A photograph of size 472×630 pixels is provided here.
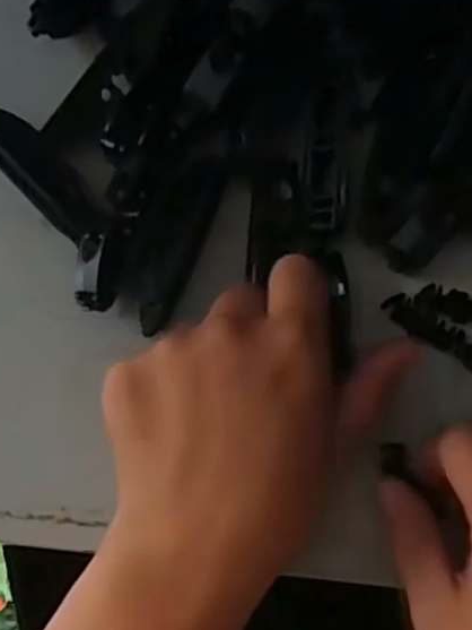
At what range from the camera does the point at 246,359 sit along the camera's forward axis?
9.33 inches

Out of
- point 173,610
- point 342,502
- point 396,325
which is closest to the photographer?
point 173,610

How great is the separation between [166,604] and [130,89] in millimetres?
211

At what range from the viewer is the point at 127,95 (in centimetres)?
32.5

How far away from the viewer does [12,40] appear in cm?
35.0

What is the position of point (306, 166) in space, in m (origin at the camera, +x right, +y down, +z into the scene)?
(0.028, -0.059, 0.315)

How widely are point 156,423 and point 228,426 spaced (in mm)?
23

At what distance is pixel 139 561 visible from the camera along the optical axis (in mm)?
224

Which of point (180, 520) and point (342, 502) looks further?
point (342, 502)

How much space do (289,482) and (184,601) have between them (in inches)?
1.98

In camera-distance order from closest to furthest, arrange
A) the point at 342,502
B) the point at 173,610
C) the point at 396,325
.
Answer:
the point at 173,610 → the point at 342,502 → the point at 396,325

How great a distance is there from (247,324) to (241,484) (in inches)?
1.99

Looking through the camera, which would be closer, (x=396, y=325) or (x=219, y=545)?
(x=219, y=545)

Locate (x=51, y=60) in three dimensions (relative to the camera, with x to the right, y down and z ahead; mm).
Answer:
(-84, -114, 352)

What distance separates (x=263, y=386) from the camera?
0.770 feet

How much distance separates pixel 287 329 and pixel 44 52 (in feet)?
0.64

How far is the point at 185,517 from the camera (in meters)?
0.23

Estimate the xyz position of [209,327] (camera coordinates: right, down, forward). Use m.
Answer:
(-0.009, 0.004, 0.243)

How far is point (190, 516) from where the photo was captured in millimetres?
226

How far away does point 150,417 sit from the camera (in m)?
0.24

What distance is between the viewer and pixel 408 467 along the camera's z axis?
0.28 m

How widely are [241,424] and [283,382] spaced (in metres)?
0.02

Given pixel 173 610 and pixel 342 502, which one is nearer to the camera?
pixel 173 610
